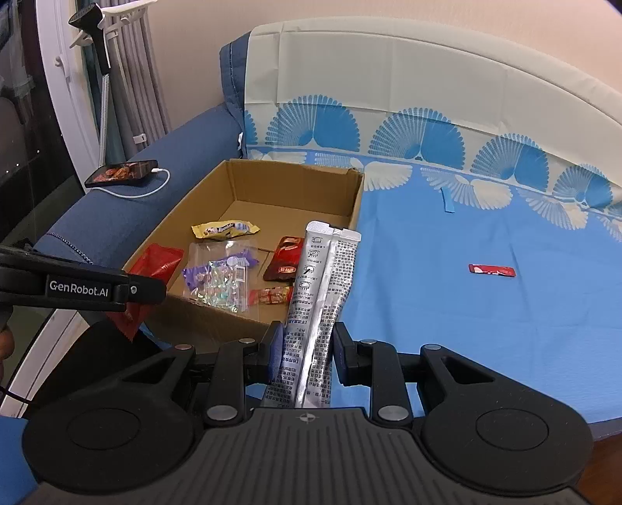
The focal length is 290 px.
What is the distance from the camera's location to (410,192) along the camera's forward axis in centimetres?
66.1

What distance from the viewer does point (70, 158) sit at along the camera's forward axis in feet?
2.78

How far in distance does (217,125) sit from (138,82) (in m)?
0.51

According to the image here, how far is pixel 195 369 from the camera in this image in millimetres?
84

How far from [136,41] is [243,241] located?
3.210 ft

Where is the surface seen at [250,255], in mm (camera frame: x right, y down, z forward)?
(-92, -8, 458)

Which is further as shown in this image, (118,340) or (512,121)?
(512,121)

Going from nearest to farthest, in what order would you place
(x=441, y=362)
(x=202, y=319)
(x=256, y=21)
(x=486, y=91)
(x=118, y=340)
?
(x=441, y=362)
(x=202, y=319)
(x=118, y=340)
(x=486, y=91)
(x=256, y=21)

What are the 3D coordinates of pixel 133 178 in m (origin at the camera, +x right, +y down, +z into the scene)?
(-0.321, -0.150, 0.449)

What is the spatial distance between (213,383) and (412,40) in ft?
2.69

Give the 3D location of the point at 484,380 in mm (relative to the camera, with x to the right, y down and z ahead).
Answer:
(50, 34, 67)

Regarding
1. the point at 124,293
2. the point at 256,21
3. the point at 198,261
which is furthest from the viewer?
the point at 256,21

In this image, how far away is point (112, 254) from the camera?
0.39m

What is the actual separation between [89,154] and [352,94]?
1058 mm

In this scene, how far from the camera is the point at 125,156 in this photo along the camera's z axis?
0.86 m

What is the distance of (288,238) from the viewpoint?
20.34 inches

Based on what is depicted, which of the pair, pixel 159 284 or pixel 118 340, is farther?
pixel 118 340

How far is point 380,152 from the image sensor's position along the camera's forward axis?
748 mm

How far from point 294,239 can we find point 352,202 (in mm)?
131

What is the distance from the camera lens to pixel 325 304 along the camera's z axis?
0.15 metres

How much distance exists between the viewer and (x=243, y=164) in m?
0.55

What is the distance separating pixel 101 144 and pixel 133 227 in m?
0.54

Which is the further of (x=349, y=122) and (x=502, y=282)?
(x=349, y=122)
